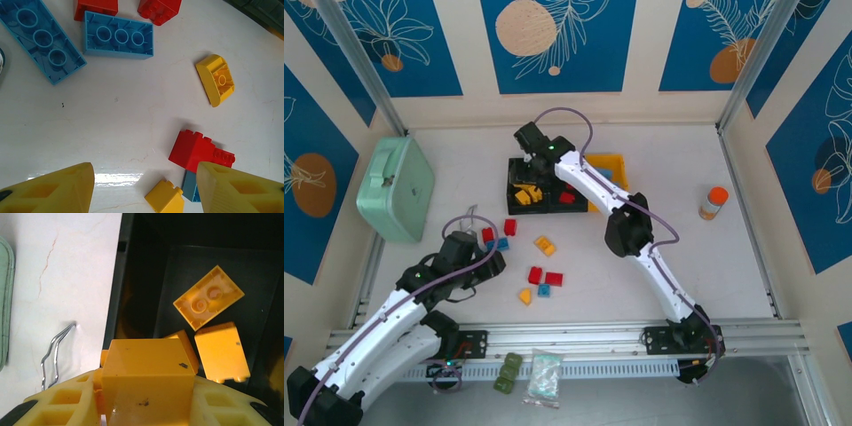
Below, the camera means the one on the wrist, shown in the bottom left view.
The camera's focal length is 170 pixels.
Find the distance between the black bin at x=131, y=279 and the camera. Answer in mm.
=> 127 mm
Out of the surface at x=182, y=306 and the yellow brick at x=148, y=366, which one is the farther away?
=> the surface at x=182, y=306
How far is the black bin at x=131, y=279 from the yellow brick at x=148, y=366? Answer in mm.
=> 76 mm
